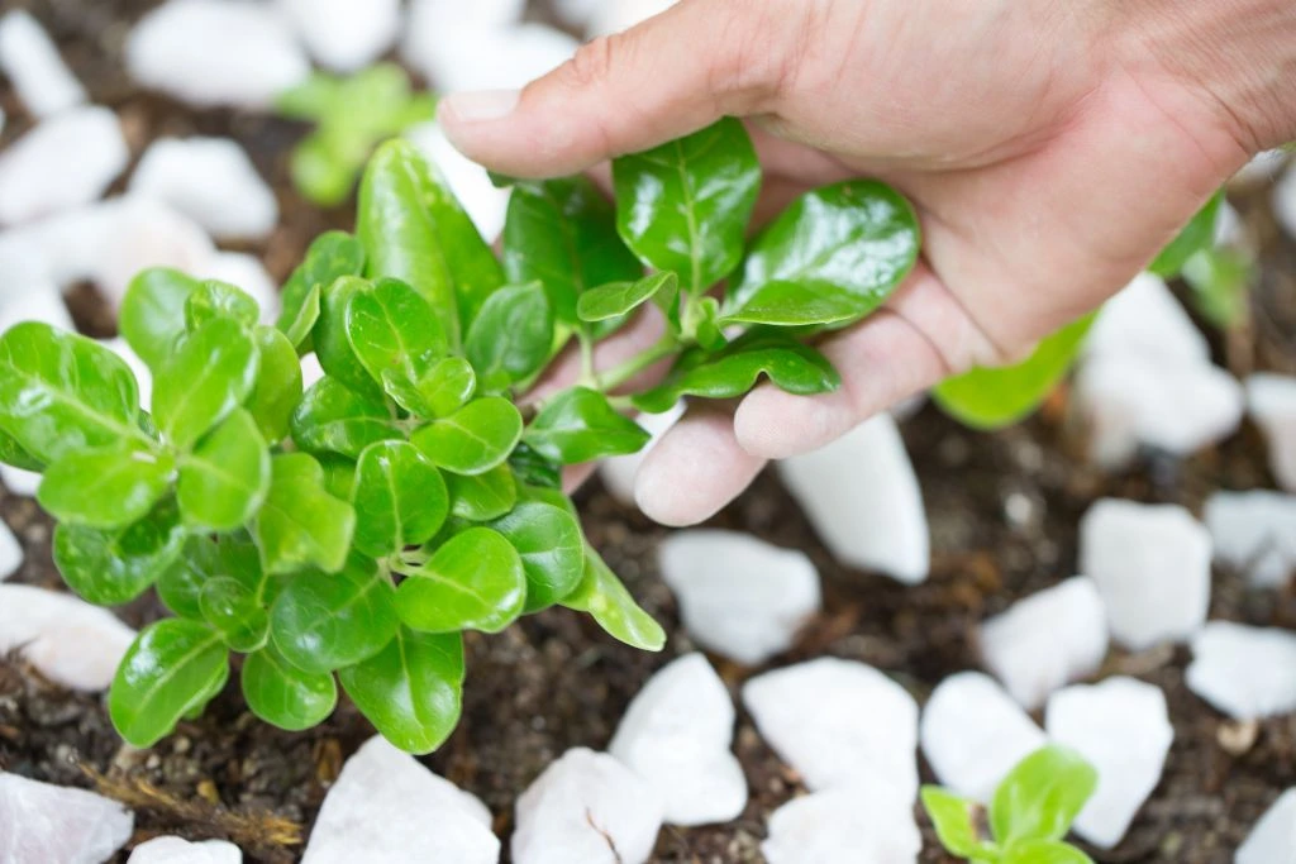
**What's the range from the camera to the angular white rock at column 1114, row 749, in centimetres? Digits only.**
42.1

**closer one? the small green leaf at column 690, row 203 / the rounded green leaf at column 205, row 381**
rounded green leaf

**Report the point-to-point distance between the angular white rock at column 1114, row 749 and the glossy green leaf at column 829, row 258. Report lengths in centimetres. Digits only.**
12.7

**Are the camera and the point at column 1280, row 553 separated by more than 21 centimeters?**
Yes

